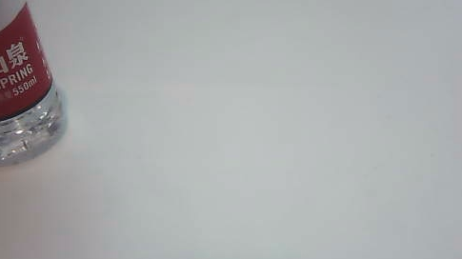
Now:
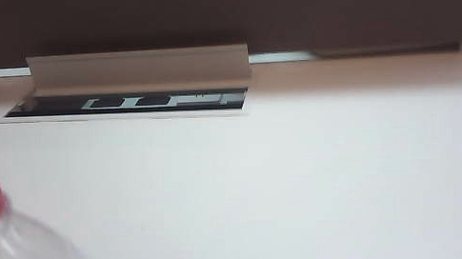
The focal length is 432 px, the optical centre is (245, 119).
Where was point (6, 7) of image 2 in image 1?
out of view
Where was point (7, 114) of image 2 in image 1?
out of view
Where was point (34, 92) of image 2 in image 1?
out of view
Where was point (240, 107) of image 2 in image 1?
out of view
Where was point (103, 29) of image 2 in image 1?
out of view
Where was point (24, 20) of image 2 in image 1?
out of view
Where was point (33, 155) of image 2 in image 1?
out of view
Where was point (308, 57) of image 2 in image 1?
out of view
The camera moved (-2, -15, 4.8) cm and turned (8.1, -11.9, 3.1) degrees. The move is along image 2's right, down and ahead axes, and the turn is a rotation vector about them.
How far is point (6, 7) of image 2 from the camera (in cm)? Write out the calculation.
Same point in image 1: out of view, so can't triangulate
Depth by eye ≈ 66.7 cm
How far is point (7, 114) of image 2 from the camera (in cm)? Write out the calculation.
Same point in image 1: out of view, so can't triangulate
Depth by eye ≈ 67.1 cm
